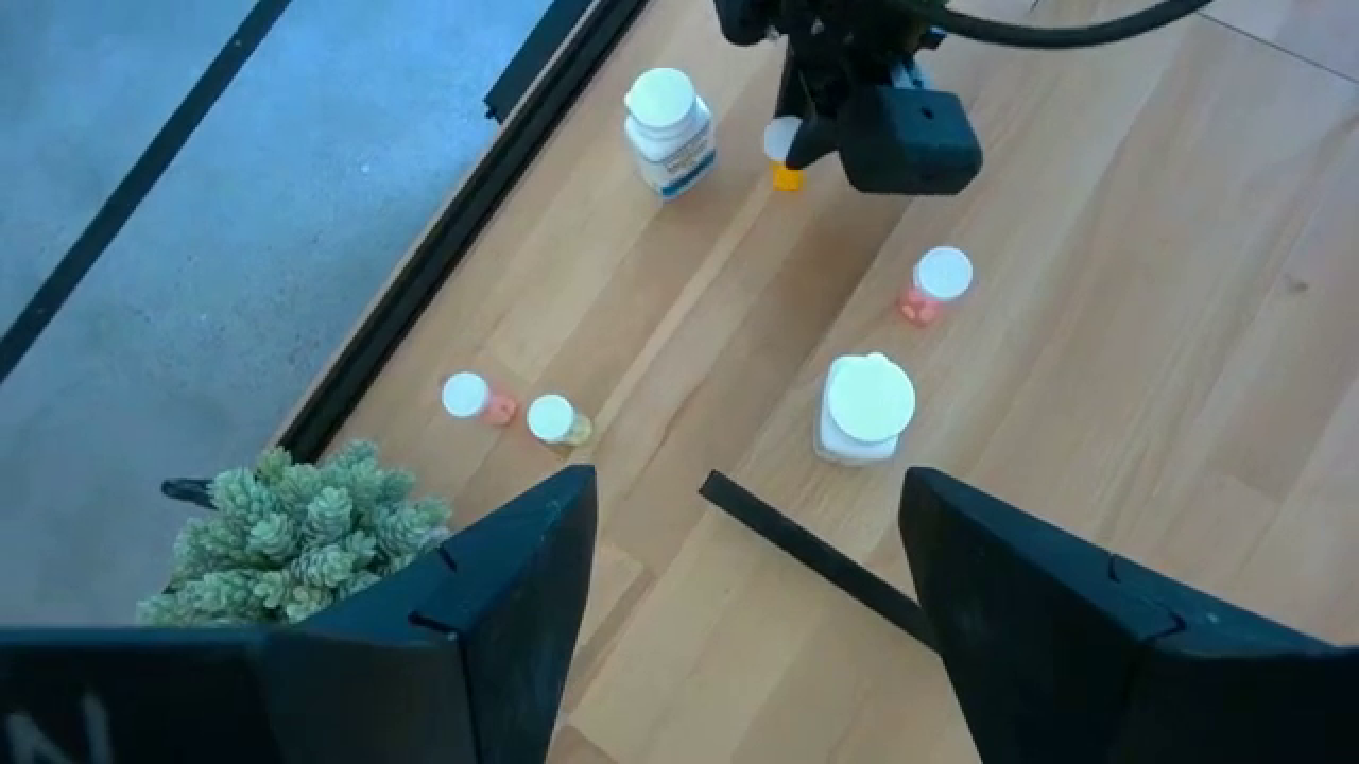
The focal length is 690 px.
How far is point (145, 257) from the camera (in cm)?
149.4
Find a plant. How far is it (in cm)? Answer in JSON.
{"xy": [319, 529], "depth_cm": 33.4}
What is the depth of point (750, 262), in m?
0.467
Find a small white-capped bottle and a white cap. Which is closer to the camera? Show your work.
Small white-capped bottle: pixel (667, 126), depth ≈ 40.3 cm
White cap: pixel (871, 395), depth ≈ 31.4 cm
Depths: 31.4 < 40.3
Closer to the camera: white cap
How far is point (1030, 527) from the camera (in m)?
0.082
